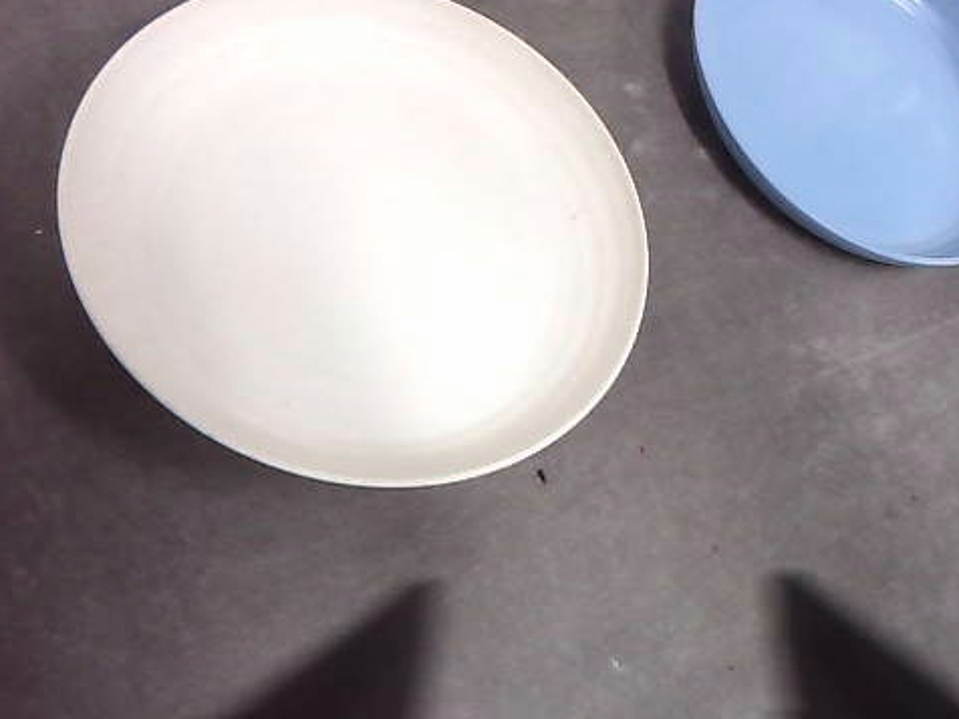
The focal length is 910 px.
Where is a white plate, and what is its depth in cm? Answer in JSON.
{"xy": [349, 230], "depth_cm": 34.3}
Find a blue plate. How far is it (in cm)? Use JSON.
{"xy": [871, 85], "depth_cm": 47.8}
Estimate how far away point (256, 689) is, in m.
0.28
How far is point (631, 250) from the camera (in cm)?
36.6
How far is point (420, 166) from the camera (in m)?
0.36
